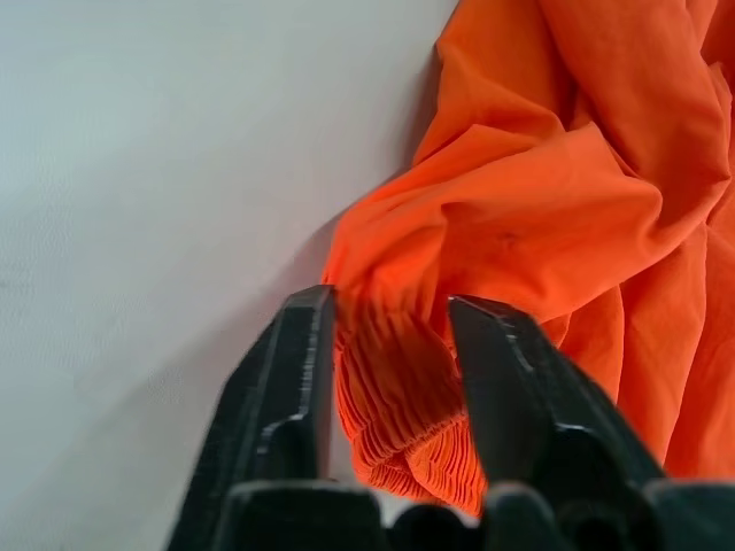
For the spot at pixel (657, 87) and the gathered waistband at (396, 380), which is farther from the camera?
That would be the spot at pixel (657, 87).
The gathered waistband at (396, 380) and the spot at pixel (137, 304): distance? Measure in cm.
The distance is about 6.7 cm.
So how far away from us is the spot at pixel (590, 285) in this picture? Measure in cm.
Somewhere near 11.5 cm.
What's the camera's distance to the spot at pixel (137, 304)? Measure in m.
Somewhere near 0.114 m.
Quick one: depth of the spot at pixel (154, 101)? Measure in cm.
Maybe 11.2 cm.
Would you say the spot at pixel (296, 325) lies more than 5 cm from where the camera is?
Yes
